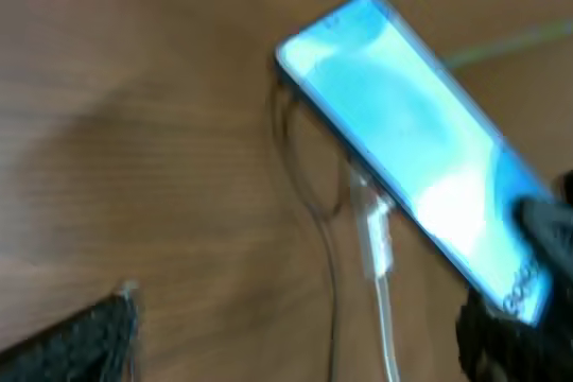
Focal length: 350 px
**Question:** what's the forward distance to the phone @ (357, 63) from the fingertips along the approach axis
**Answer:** Still 8.2 centimetres.

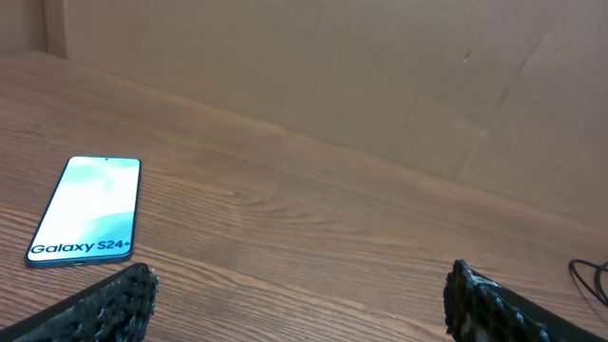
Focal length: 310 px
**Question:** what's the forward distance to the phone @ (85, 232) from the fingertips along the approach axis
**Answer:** Still 15.3 centimetres.

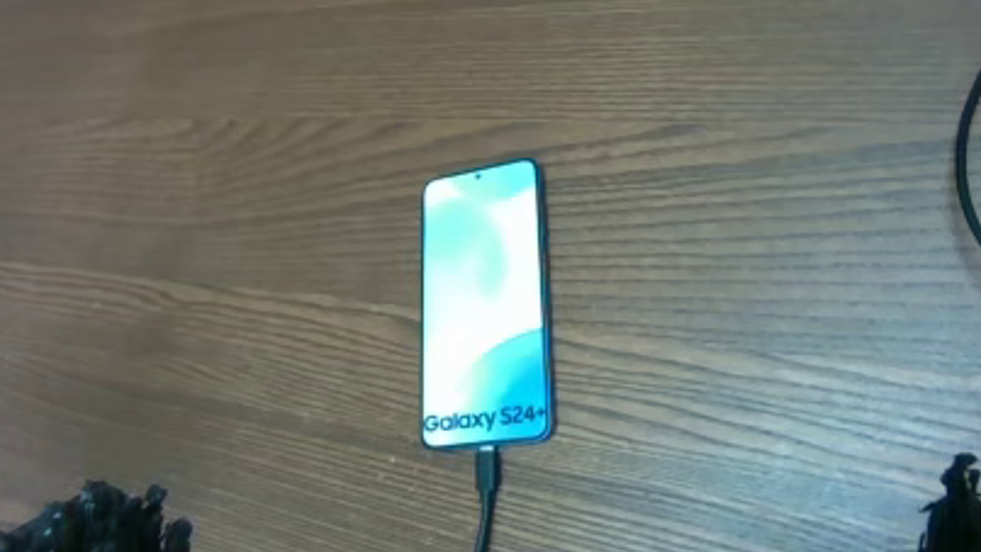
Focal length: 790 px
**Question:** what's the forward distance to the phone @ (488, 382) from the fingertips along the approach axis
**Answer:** Still 27.8 centimetres.

